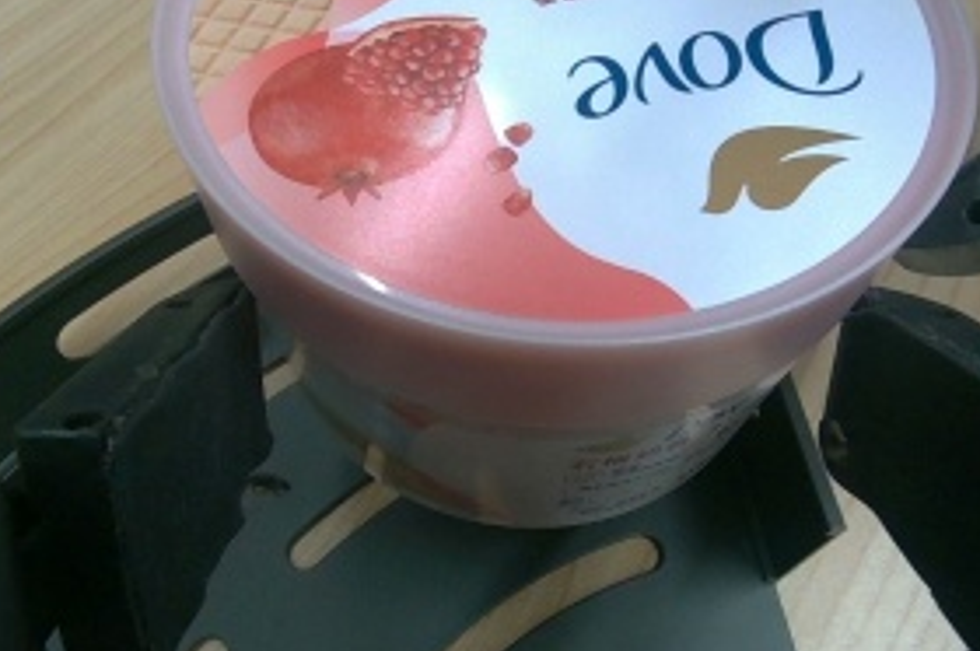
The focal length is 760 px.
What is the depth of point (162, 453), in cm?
7.1
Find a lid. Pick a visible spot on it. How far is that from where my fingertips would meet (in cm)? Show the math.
Where the fingertips would meet: pixel (540, 351), depth ≈ 11.4 cm
Lid: pixel (607, 117), depth ≈ 7.3 cm
Ahead = object depth - fingertip depth = 7.3 - 11.4 = -4.1 cm
Right of the fingertips ≈ 0.3 cm
Down from the fingertips ≈ -2.5 cm
Total distance = √(ahead² + right² + down²) = √((-4.1)² + 0.3² + (-2.5)²) = 4.8 cm
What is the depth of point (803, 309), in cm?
6.4
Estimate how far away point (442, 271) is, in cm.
6.4
